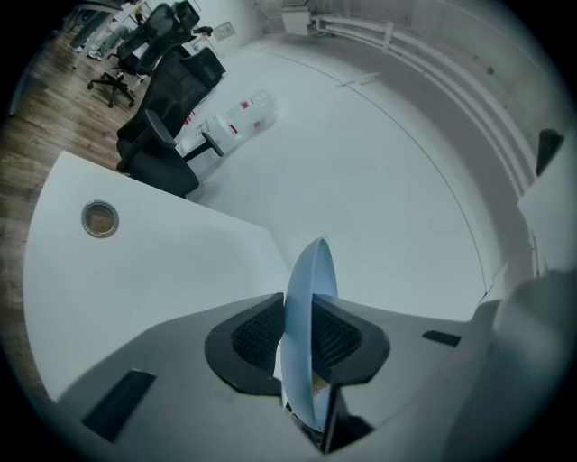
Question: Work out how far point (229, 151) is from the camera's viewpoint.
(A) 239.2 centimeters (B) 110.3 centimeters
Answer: B

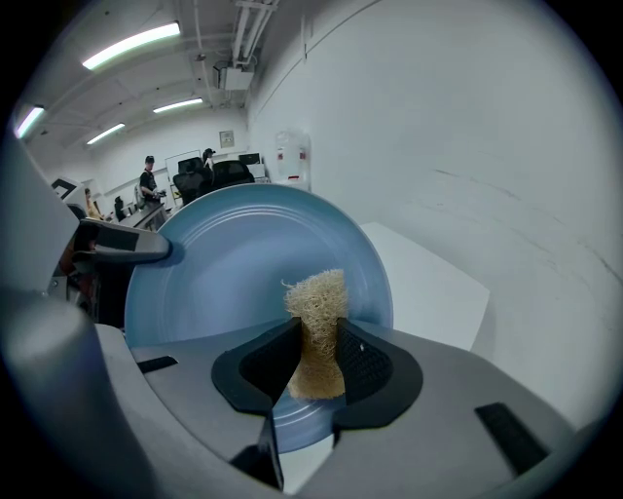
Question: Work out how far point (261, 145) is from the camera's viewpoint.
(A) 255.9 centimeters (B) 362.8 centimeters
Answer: A

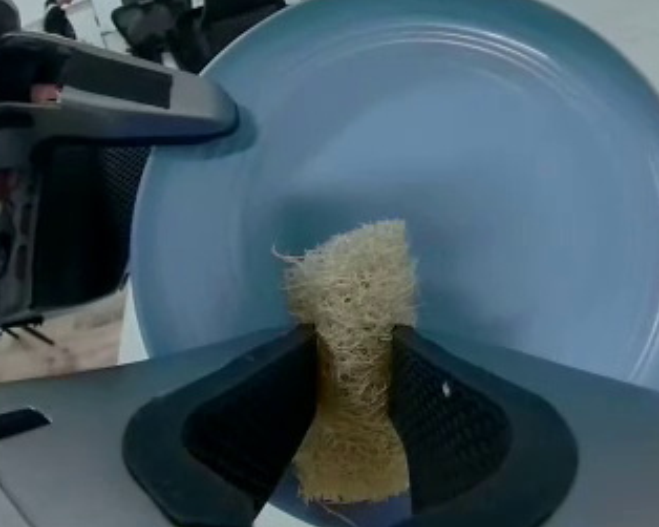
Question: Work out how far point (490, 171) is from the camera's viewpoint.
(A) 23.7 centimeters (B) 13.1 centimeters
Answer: B

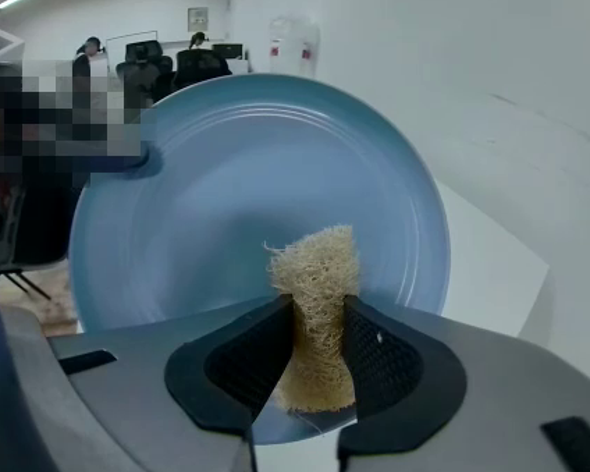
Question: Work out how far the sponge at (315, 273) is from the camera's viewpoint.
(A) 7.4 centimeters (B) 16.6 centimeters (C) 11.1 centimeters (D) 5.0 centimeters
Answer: C

